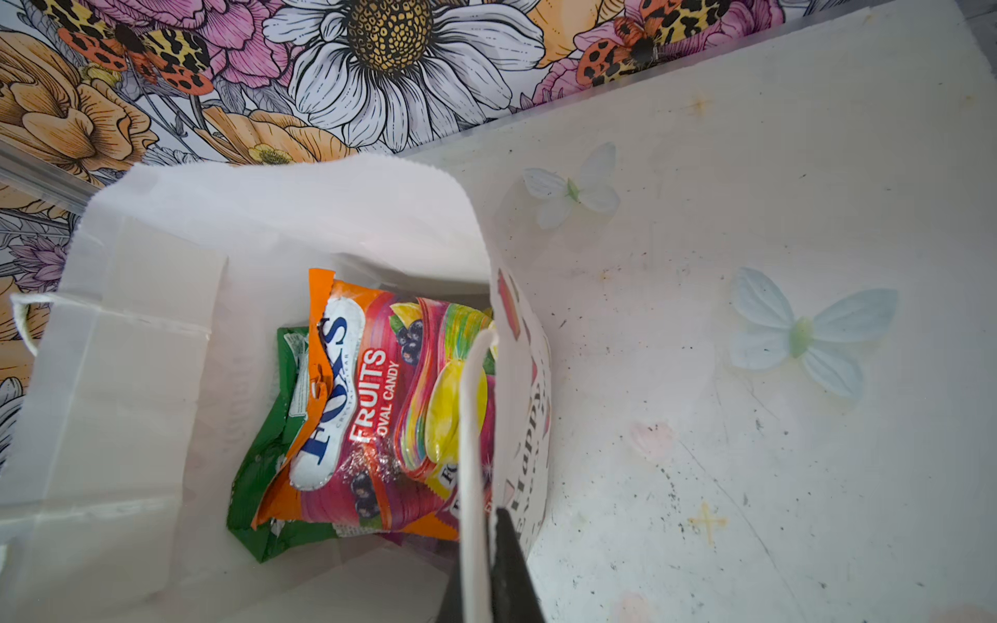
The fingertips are 23.8 cm off the tabletop.
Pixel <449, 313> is 17.4 cm above the tabletop.
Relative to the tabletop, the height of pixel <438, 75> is 6.4 cm.
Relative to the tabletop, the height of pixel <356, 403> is 19.3 cm.
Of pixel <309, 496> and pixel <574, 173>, pixel <309, 496> is higher.
